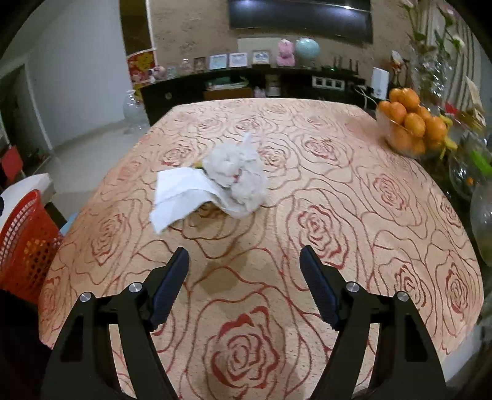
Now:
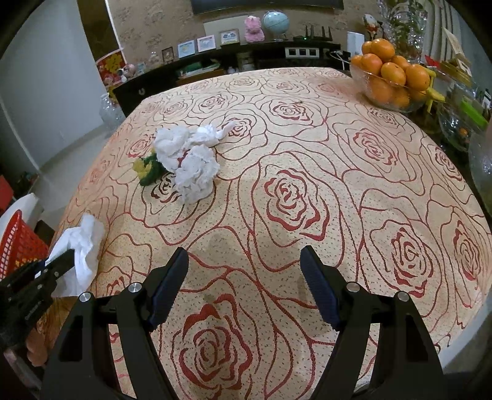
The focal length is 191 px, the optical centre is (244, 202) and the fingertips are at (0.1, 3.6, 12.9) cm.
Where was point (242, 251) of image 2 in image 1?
[277, 271]
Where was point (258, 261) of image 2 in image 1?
[289, 281]
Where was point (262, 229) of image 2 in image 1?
[294, 255]
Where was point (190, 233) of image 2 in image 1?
[230, 250]
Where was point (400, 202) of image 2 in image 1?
[405, 243]
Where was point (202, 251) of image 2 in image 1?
[241, 267]
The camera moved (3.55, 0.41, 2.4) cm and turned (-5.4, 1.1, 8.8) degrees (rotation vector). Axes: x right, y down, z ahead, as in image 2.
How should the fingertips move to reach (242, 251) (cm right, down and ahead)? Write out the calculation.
Same point in image 1: (277, 271)
Lens distortion: small
With the camera's turn undone = (277, 271) rotated by (5.4, -1.1, -8.8) degrees = (281, 246)
Parallax in x = 281 − 242 = 39 px
Pixels from centre = 281 − 244 = 37 px
Depth = (focal length × move right − pixels from centre × move ahead) ÷ parallax = (191 × 3.55 − 37 × 2.4) ÷ 39 = (678.05 − 88.8) ÷ 39 = 589.25 ÷ 39 = 15.1 cm
Right of the camera = (x − centre x) × depth ÷ focal length = (242 − 244) × 15.1 ÷ 191 = -0.2 cm
Down from the camera = (y − centre y) × depth ÷ focal length = (251 − 202) × 15.1 ÷ 191 = 3.9 cm
From the fingertips = (right, down, depth) − fingertips = (-0.2, 3.9, 15.1) − (0.1, 3.6, 12.9) = (-0.3, 0.3, 2.2) cm
Between the fingers? no
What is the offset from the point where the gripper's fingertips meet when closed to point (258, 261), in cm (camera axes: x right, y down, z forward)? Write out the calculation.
Same point in image 1: (289, 281)
Lens distortion: too large to triangulate
Estimated depth ≈ 13.5 cm
Right of the camera = (x − centre x) × depth ÷ focal length = (258 − 244) × 13.5 ÷ 191 = 1.0 cm
Down from the camera = (y − centre y) × depth ÷ focal length = (261 − 202) × 13.5 ÷ 191 = 4.2 cm
From the fingertips = (right, down, depth) − fingertips = (1.0, 4.2, 13.5) − (0.1, 3.6, 12.9) = (0.9, 0.6, 0.6) cm
Between the fingers? yes
